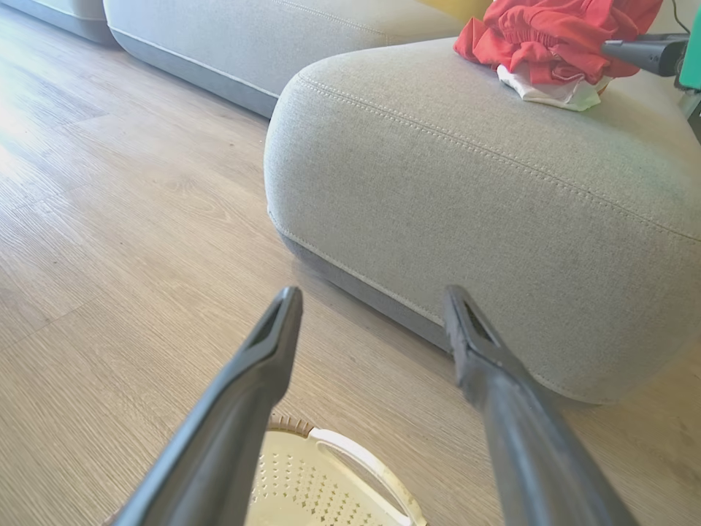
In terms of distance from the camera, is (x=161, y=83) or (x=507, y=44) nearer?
(x=507, y=44)

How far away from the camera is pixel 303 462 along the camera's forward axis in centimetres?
33.7

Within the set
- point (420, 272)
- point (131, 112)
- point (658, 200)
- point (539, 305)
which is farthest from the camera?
point (131, 112)

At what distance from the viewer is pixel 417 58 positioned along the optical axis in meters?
0.46

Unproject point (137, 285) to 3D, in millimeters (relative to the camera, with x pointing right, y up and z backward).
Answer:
(-337, -35, -597)

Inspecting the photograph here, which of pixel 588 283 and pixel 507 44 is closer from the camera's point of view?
pixel 588 283

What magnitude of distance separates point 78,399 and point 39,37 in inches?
59.98

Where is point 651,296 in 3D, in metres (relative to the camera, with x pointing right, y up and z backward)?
(0.284, -0.032, -0.309)

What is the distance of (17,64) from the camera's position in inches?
43.95

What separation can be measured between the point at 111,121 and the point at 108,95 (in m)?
0.18

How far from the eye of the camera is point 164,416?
46.0 centimetres

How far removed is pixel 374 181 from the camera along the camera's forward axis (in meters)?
0.42

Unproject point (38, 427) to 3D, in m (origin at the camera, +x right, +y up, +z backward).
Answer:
(-0.358, -0.188, -0.433)

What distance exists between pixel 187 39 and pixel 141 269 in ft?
2.55

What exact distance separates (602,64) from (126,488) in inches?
26.56

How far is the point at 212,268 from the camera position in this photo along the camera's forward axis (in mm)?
643

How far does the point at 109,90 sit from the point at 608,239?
1.32 metres

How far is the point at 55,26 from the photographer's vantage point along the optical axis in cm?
140.8

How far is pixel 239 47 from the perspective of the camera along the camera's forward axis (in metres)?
0.94

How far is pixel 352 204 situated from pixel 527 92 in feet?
0.79

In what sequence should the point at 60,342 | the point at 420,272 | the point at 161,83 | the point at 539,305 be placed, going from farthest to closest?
the point at 161,83 > the point at 60,342 > the point at 420,272 > the point at 539,305

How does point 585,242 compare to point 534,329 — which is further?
point 534,329

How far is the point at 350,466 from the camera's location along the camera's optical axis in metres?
0.32
